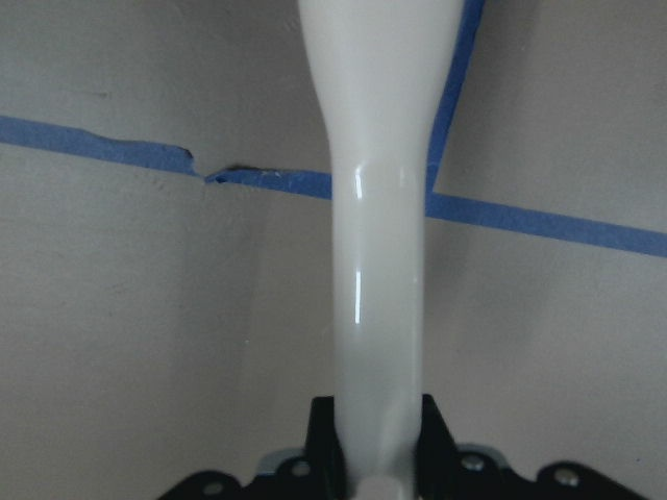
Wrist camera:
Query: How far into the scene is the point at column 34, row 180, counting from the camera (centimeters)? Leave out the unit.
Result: 17.9
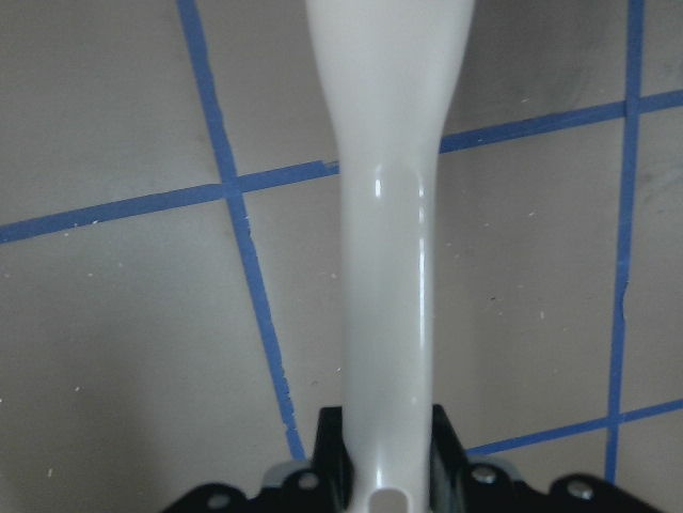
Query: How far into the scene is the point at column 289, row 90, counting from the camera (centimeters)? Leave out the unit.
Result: 27.2
